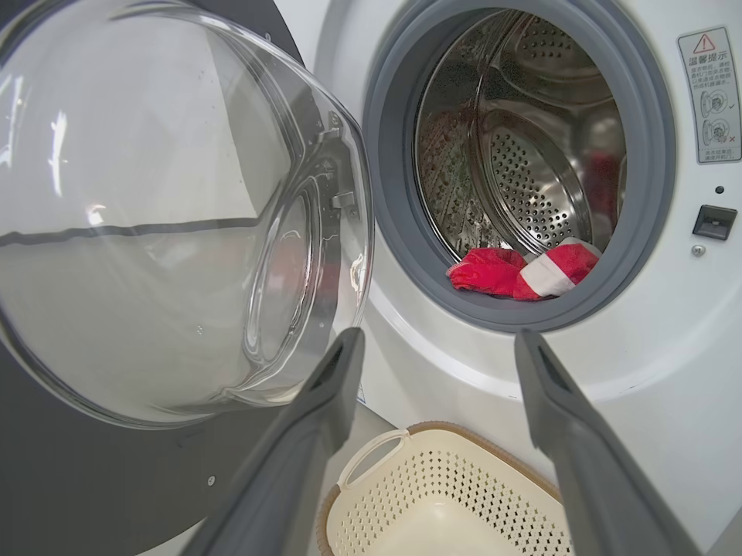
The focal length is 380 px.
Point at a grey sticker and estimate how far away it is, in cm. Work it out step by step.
Pixel: (707, 55)
Opposite edges: (702, 31), (723, 161)
Size in pixels = √((723 - 702)² + (161 - 31)²) = 132 px
Actual size ≈ 8.1 cm
Distance = focal length · actual size / size in pixels = 380 · 8.1 / 132 = 23.3 cm
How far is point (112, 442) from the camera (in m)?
0.221
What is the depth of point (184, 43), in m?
0.209
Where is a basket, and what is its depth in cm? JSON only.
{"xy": [446, 499], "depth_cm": 58.4}
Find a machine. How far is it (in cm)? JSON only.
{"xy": [679, 132], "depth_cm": 25.5}
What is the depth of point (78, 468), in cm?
20.7
